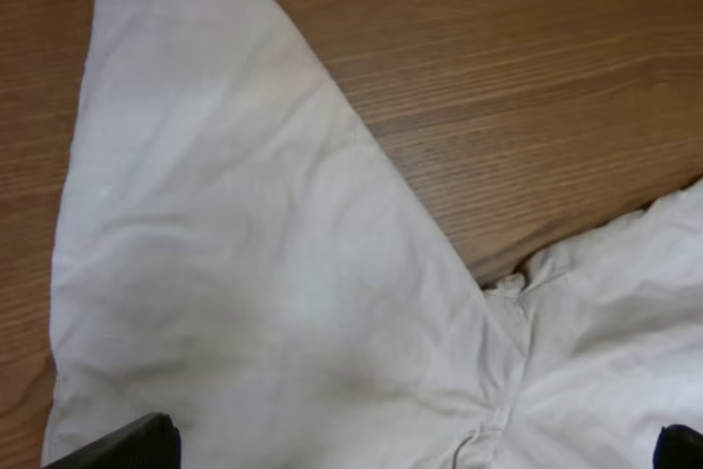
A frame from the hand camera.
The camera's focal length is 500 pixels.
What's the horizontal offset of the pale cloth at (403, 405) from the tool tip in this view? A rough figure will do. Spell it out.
left: one centimetre
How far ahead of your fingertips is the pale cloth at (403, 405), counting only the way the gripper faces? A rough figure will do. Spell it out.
eighteen centimetres
